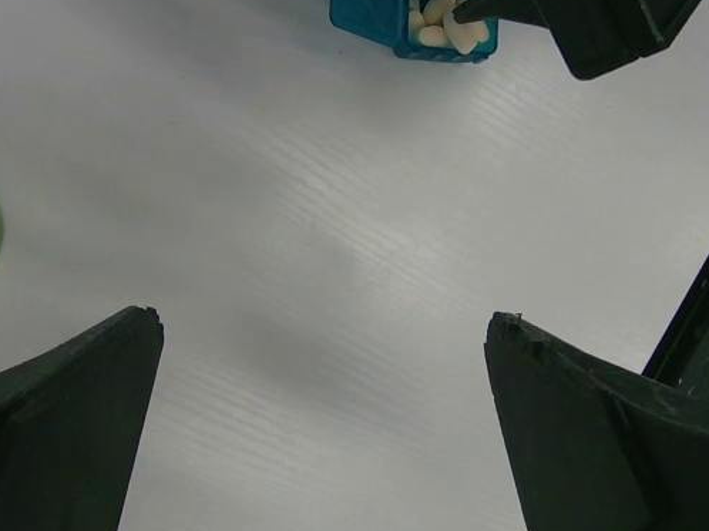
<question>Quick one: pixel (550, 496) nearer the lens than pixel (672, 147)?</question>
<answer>Yes</answer>
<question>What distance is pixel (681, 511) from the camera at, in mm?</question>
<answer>~70mm</answer>
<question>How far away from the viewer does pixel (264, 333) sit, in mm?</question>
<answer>~239mm</answer>
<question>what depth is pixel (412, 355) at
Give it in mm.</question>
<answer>~253mm</answer>
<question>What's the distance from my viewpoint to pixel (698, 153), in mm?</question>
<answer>~267mm</answer>
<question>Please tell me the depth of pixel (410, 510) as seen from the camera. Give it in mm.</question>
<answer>~262mm</answer>
